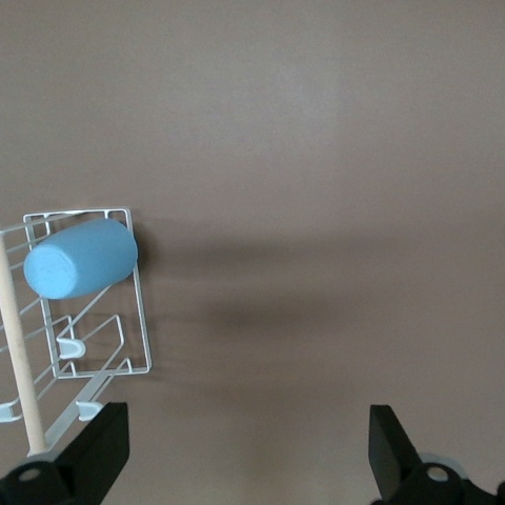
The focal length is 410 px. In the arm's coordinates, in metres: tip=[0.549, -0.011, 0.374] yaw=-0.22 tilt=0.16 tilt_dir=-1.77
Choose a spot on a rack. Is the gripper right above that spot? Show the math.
Rack: at (139, 316)
Spot straight below the gripper: (267, 233)
Offset right in the picture ≈ -0.176 m
Offset up in the picture ≈ -0.109 m
Picture right, in the arm's axes = (cos(yaw), sin(yaw)) = (cos(-0.22), sin(-0.22)) = (0.976, -0.218)
Picture up, in the arm's axes = (-sin(yaw), cos(yaw)) = (0.218, 0.976)
Move = offset right × picture right + offset up × picture up = -0.176 × (0.976, -0.218) + (-0.109) × (0.218, 0.976) = (-0.196, -0.068) m
Target = tip + move = (0.549, -0.011) + (-0.196, -0.068) = (0.353, -0.079) m
Length of the move = √((-0.196)² + (-0.068)²) = 0.207 m
Lined up (within 0.02 m)? 0.207 ≥ 0.02, so no
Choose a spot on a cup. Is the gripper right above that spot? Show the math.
Cup: at (81, 258)
Spot straight below the gripper: (267, 233)
Offset right in the picture ≈ -0.176 m
Offset up in the picture ≈ 0.007 m (as if seen from straight overhead; perspective puts the point's pixel below the landing spot)
Picture right, in the arm's axes = (cos(yaw), sin(yaw)) = (cos(-0.22), sin(-0.22)) = (0.976, -0.218)
Picture up, in the arm's axes = (-sin(yaw), cos(yaw)) = (0.218, 0.976)
Move = offset right × picture right + offset up × picture up = -0.176 × (0.976, -0.218) + 0.007 × (0.218, 0.976) = (-0.170, 0.045) m
Target = tip + move = (0.549, -0.011) + (-0.170, 0.045) = (0.379, 0.034) m
Length of the move = √((-0.170)² + 0.045²) = 0.176 m
Lined up (within 0.02 m)? 0.176 ≥ 0.02, so no
